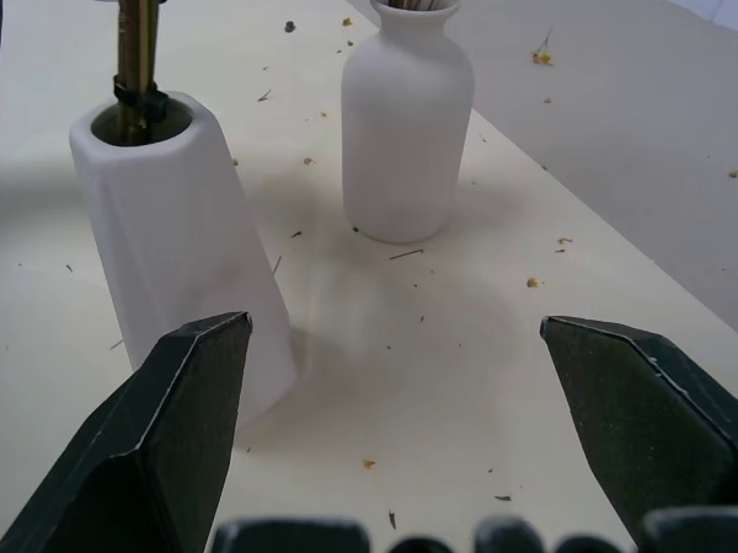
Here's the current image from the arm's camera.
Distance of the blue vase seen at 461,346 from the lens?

Blue vase not found.

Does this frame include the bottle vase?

Yes.

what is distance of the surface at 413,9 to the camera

25.1 cm.

